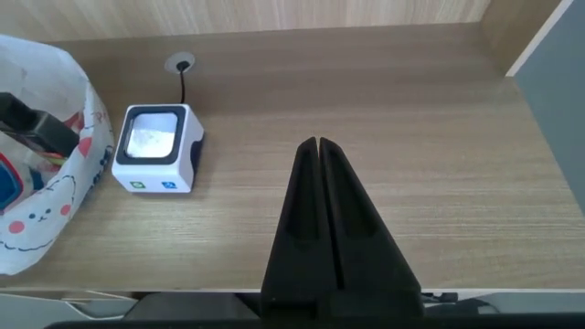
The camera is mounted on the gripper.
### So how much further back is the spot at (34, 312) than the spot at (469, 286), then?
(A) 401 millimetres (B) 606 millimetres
B

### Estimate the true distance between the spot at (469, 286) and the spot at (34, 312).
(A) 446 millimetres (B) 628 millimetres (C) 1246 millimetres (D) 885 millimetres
C

